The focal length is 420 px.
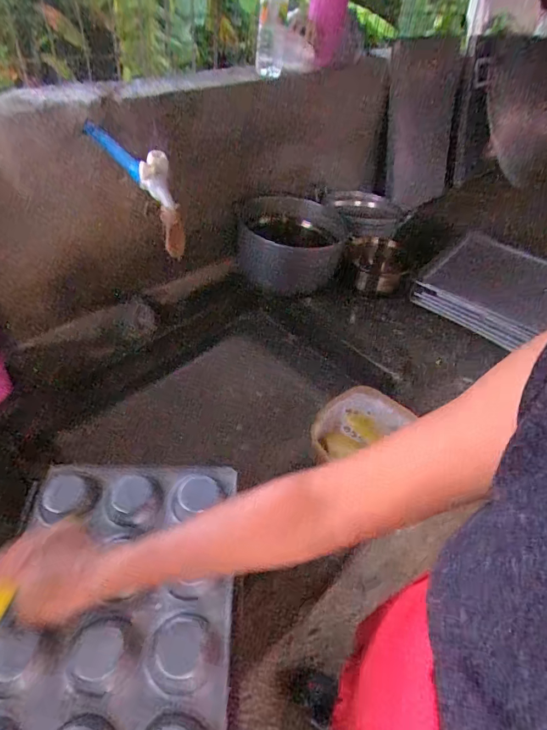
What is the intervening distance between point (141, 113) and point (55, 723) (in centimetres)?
85.7

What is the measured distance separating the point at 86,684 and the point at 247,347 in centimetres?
71.7

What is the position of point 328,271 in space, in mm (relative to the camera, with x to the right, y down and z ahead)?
(125, -214, 967)

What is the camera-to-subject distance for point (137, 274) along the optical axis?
0.918m

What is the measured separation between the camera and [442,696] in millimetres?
227

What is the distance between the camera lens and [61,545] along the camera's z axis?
39.4 cm

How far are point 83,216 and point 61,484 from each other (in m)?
0.529

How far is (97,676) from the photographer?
393 mm

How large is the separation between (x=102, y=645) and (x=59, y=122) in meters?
0.723

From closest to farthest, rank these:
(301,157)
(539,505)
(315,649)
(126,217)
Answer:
1. (539,505)
2. (126,217)
3. (301,157)
4. (315,649)

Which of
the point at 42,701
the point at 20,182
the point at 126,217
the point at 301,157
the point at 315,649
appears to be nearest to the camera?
the point at 42,701

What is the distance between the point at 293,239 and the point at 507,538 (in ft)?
3.290

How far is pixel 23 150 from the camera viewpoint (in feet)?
2.199

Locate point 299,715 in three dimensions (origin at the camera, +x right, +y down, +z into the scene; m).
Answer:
(0.062, 0.851, 1.027)

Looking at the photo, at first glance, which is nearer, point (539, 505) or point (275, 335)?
point (539, 505)

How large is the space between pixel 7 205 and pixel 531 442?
2.716 ft

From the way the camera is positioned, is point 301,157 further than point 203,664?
Yes

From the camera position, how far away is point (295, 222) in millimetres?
1049

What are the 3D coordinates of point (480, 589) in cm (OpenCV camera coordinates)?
(10.9, 11.7, 22.1)

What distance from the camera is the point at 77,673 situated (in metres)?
0.393

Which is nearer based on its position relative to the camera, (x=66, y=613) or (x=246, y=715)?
(x=66, y=613)

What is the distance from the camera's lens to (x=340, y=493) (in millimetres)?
350

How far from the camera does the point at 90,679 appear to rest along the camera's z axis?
391 mm
